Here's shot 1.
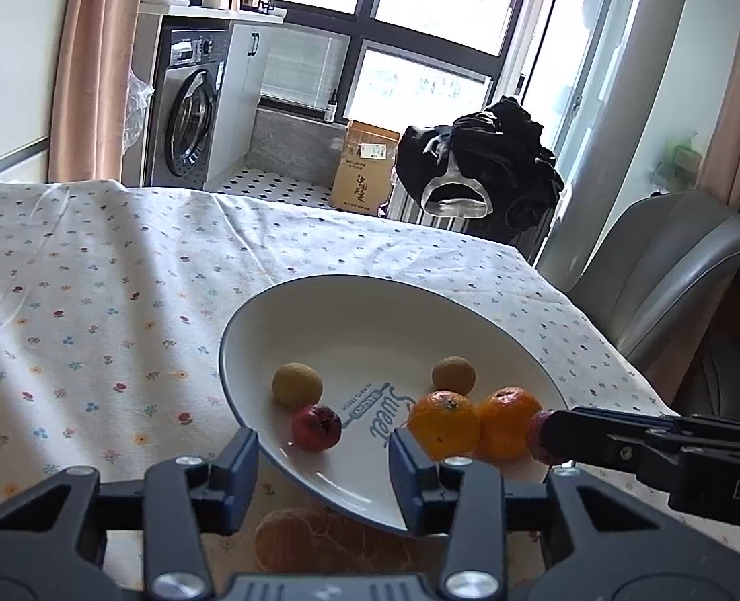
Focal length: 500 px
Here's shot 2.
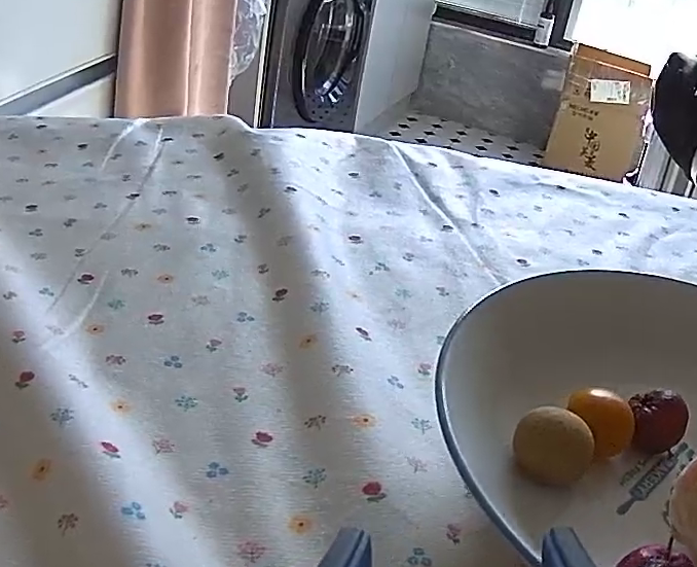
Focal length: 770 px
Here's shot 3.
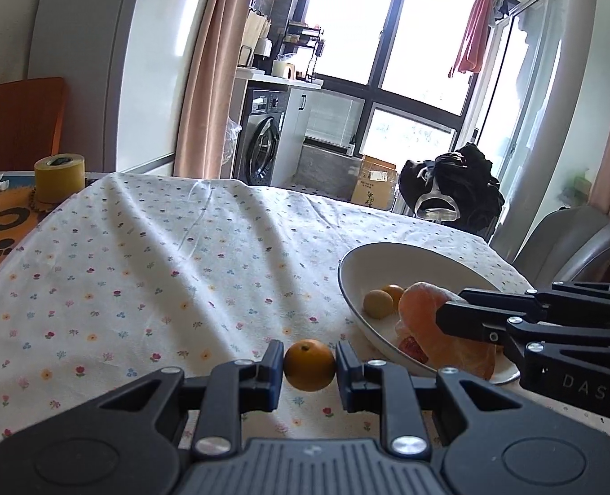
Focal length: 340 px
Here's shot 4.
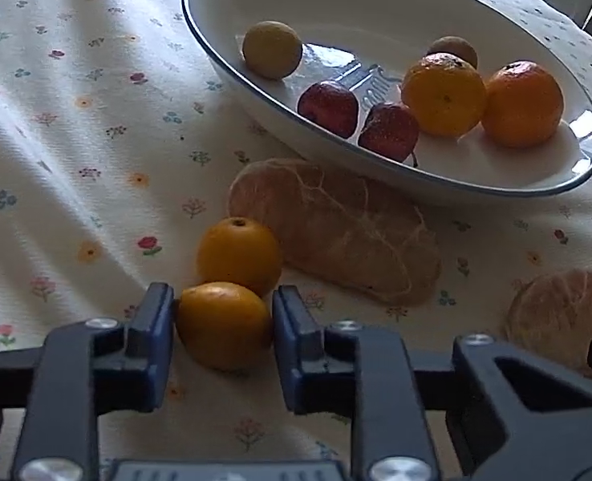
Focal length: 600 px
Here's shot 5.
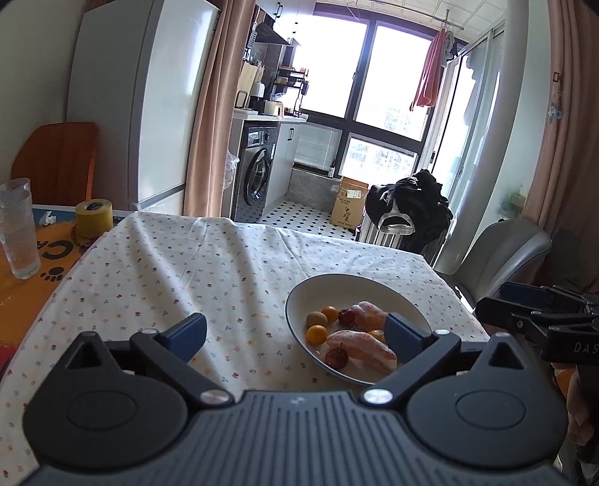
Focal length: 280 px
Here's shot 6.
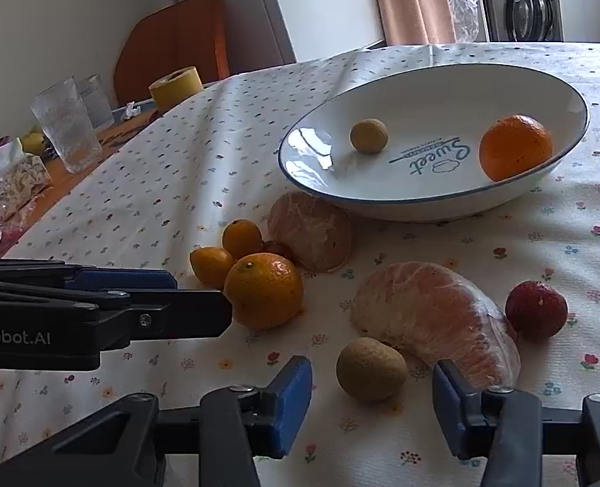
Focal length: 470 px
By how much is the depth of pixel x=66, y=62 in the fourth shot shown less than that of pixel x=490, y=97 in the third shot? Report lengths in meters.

1.632

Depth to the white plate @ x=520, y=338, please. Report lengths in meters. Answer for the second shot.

0.285

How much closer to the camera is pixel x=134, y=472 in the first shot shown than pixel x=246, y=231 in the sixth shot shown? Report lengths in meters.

0.079

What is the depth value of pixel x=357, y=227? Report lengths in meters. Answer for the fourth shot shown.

0.200

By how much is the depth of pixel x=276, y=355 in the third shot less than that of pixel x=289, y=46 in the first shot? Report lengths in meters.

2.496

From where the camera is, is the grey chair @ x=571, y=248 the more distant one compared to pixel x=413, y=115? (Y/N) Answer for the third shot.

N

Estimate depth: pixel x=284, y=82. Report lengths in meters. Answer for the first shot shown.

2.714

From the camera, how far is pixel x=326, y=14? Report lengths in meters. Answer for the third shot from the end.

0.314

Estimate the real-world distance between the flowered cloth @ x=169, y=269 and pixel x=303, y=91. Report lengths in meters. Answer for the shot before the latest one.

2.728

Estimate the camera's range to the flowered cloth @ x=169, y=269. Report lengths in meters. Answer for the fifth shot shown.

0.401

